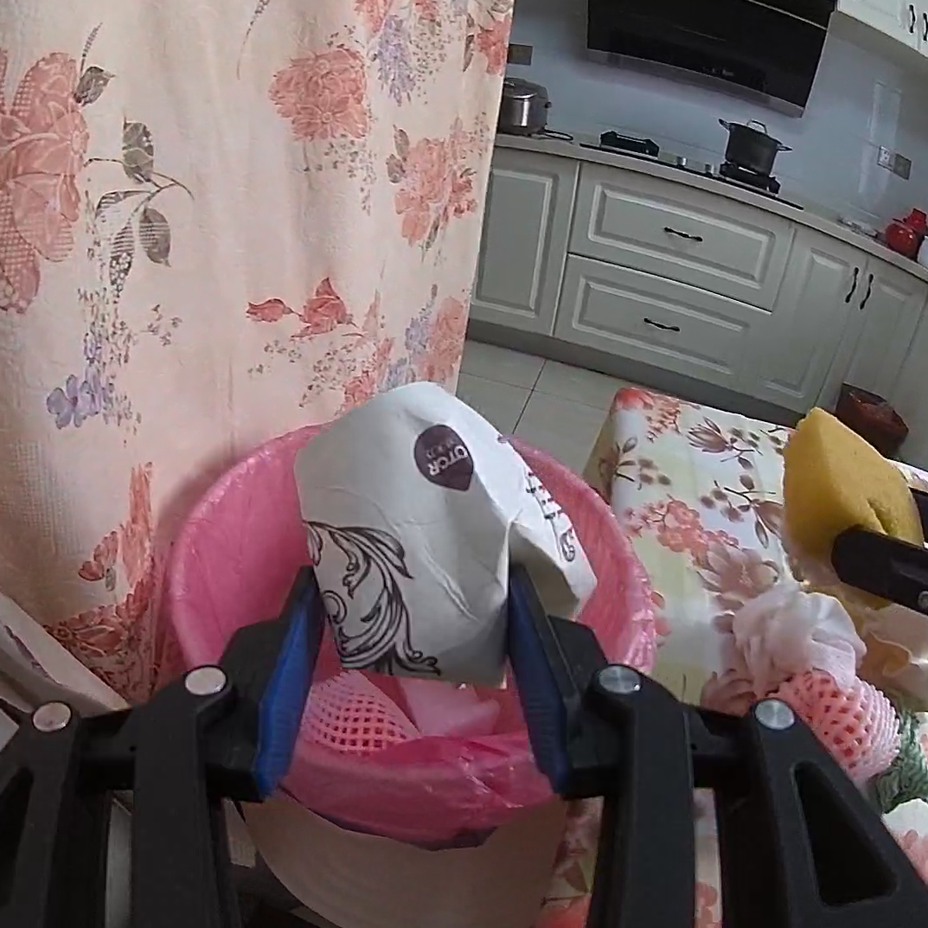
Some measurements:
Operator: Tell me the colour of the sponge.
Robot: The sponge is yellow.
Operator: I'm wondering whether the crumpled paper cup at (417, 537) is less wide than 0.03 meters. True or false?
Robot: False.
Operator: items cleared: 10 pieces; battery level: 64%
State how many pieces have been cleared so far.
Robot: 10 pieces have been cleared so far.
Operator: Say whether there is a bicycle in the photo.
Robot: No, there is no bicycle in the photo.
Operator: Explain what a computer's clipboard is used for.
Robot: A clipboard temporarily holds copied or cut data so it can be pasted elsewhere.
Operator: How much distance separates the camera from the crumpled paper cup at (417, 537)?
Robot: 0.106 meters.
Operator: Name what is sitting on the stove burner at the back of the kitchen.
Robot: A dark cooking pot.
